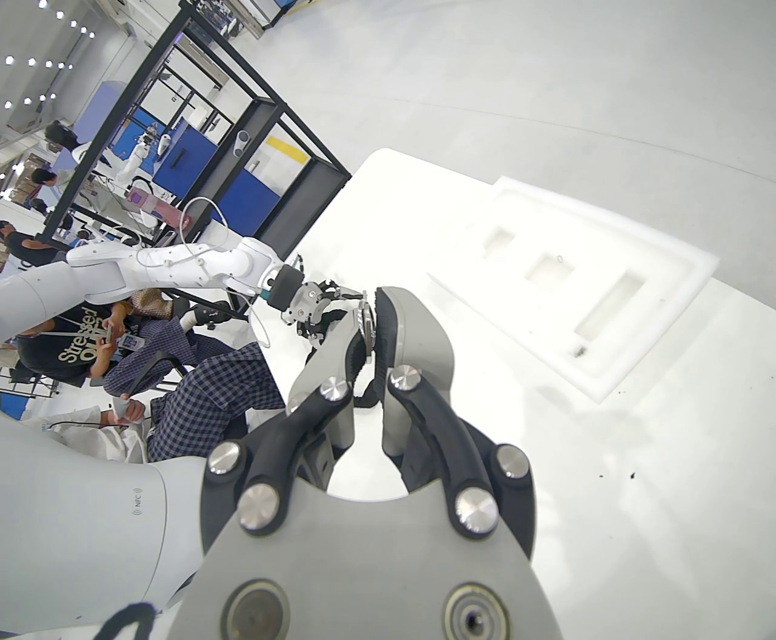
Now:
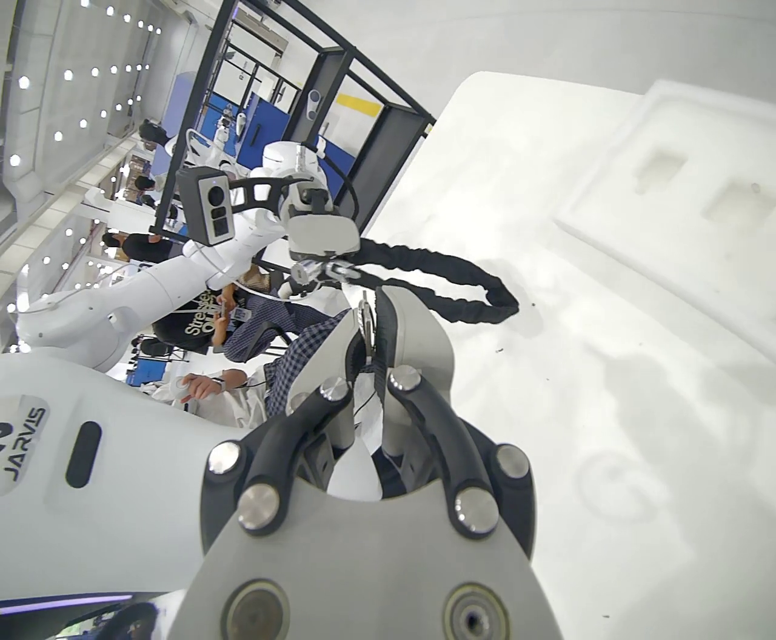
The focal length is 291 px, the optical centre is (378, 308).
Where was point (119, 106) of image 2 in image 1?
[27, 100]
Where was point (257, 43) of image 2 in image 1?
[197, 72]
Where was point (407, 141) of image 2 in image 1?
[327, 192]
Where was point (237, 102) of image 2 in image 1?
[165, 122]
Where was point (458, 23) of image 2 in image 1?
[387, 100]
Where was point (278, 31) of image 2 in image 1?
[219, 68]
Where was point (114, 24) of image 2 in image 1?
[44, 18]
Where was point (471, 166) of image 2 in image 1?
[373, 222]
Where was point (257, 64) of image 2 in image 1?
[192, 91]
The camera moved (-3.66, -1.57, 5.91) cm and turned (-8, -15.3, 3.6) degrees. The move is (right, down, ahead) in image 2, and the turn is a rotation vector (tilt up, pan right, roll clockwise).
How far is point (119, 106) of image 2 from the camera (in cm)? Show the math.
In image 1: (27, 100)
Lens distortion: too large to triangulate
Depth ~ 468.2 cm
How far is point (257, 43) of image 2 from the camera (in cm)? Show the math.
In image 1: (197, 72)
Lens distortion: too large to triangulate
Depth ~ 397.9 cm
